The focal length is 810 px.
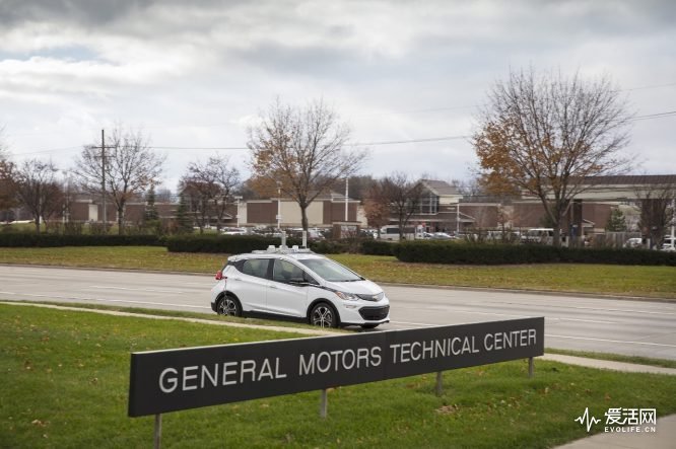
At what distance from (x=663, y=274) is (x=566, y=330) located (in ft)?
66.1

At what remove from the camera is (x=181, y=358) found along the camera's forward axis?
5.91 meters

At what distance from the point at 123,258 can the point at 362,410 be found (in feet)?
121

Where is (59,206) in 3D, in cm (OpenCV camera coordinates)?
(-2613, -171, 7594)

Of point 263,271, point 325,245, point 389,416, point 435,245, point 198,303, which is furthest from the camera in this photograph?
point 325,245

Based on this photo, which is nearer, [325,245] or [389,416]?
[389,416]

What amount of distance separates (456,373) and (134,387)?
16.6 ft

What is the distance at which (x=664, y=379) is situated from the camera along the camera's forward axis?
10.5 metres

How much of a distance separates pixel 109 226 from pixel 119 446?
59062mm

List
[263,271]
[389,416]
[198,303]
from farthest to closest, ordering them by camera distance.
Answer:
1. [198,303]
2. [263,271]
3. [389,416]

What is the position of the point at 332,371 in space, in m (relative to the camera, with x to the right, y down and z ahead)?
(-0.05, 1.29, 7.10)

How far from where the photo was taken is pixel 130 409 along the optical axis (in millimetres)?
5676

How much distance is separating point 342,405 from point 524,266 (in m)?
32.3

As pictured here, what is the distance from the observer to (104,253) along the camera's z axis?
153 ft

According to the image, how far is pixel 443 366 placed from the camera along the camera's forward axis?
8211mm

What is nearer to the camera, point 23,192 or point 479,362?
point 479,362

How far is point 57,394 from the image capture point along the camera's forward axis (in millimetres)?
7781

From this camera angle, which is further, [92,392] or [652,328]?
[652,328]

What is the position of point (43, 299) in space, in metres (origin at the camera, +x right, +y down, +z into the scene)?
(-7.85, 2.00, 21.55)

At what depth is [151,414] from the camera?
5.80 metres

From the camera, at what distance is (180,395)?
19.5ft

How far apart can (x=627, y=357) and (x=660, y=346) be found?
2.71 metres

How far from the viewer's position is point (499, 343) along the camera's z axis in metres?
9.02
